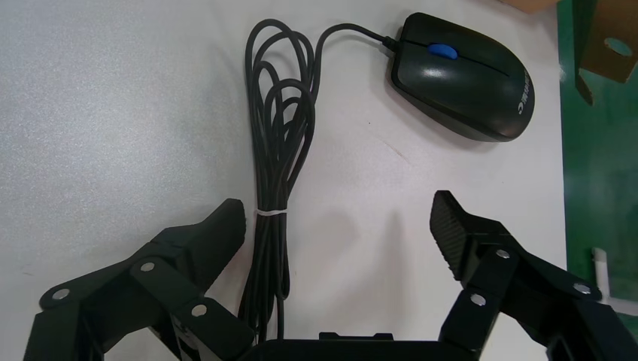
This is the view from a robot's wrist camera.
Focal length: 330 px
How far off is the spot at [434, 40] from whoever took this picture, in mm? 212 millimeters
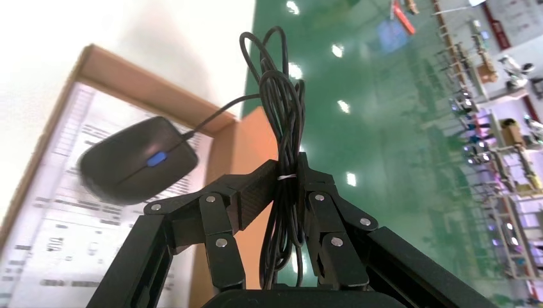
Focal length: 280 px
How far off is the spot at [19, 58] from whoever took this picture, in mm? 258 millimeters
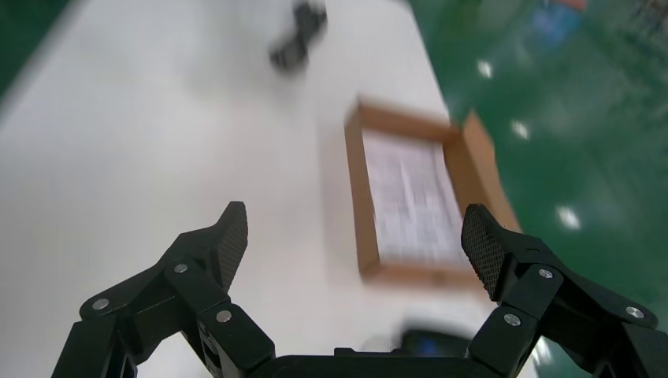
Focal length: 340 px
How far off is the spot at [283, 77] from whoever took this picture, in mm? 527 millimeters
